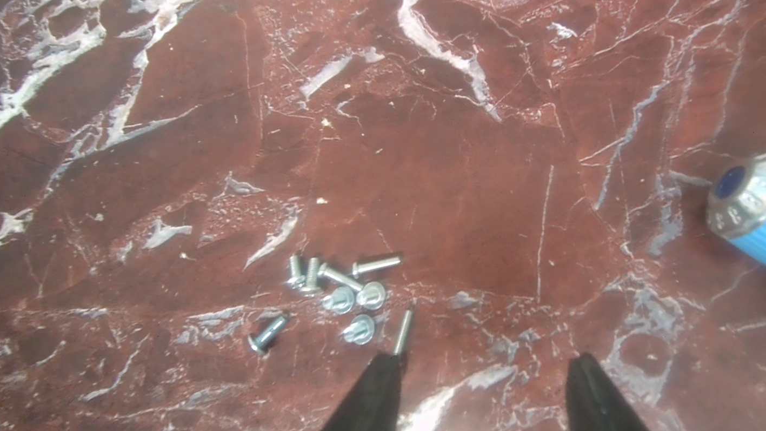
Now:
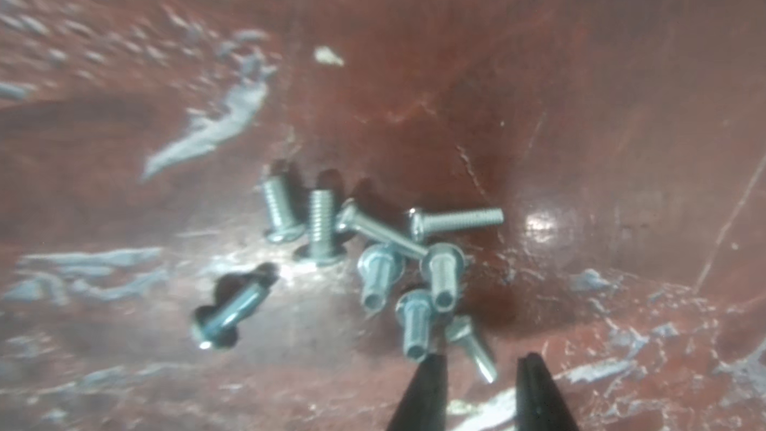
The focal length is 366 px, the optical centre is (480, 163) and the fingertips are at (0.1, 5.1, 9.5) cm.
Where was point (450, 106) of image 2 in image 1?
[371, 211]
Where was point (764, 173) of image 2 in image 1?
[548, 214]
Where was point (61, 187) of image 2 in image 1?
[213, 278]
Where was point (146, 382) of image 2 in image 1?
[218, 400]
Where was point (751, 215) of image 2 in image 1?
[552, 240]
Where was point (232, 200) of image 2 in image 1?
[278, 274]
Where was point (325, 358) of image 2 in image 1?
[312, 374]
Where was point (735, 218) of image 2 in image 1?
[542, 244]
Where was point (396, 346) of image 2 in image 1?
[352, 361]
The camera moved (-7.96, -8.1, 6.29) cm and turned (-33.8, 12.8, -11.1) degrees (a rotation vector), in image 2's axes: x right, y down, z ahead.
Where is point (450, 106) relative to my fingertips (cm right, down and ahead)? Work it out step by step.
Match in image 1: (371, 211)
Lens distortion: small
Without the rotation = (371, 211) rotated by (33.8, -12.8, 11.1) degrees = (265, -65)
Disparity in x = 265 - 450 = -185 px
Pixels from centre = 265 - 480 = -215 px
Depth = (focal length * move right - pixels from centre * move ahead) / disparity = (366 * (-7.96) - (-215) * 6.29) / (-185) = (-2913.36 - (-1352.35)) / (-185) = -1561.01 / (-185) = 8.4 cm
Right of the camera = (x - centre x) * depth / focal length = (450 - 480) * 8.4 / 366 = -0.7 cm
Down from the camera = (y - centre y) * depth / focal length = (106 - 163) * 8.4 / 366 = -1.3 cm
Offset = (right, down, depth) - fingertips = (-0.7, -1.3, 8.4) - (0.1, 5.1, 9.5) = (-0.8, -6.4, -1.1) cm
Is that point where the fingertips would close? no
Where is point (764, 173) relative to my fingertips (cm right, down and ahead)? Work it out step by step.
Match in image 1: (548, 214)
Lens distortion: small
Without the rotation = (548, 214) rotated by (33.8, -12.8, 11.1) degrees = (477, -8)
Disparity in x = 477 - 764 = -287 px
Pixels from centre = 477 - 480 = -3 px
Depth = (focal length * move right - pixels from centre * move ahead) / disparity = (366 * (-7.96) - (-3) * 6.29) / (-287) = (-2913.36 - (-18.87)) / (-287) = -2894.49 / (-287) = 10.1 cm
Right of the camera = (x - centre x) * depth / focal length = (764 - 480) * 10.1 / 366 = 7.8 cm
Down from the camera = (y - centre y) * depth / focal length = (173 - 163) * 10.1 / 366 = 0.3 cm
Offset = (right, down, depth) - fingertips = (7.8, 0.3, 10.1) - (0.1, 5.1, 9.5) = (7.7, -4.8, 0.6) cm
Is that point where the fingertips would close? no
